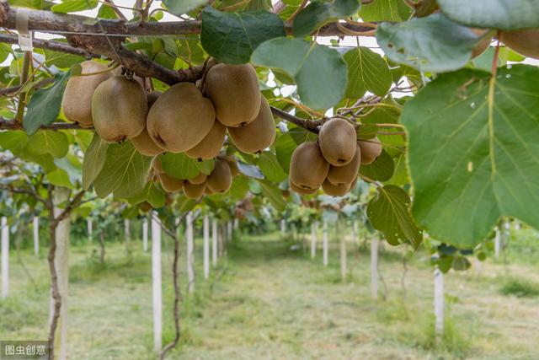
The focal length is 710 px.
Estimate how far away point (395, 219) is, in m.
0.994
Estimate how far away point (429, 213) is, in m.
0.524
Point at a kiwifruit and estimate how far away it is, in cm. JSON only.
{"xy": [180, 118], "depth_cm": 68.2}
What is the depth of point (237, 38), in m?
0.622
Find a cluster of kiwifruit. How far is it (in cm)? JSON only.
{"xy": [177, 118], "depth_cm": 68.1}
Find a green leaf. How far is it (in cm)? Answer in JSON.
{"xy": [428, 43], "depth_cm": 52.9}
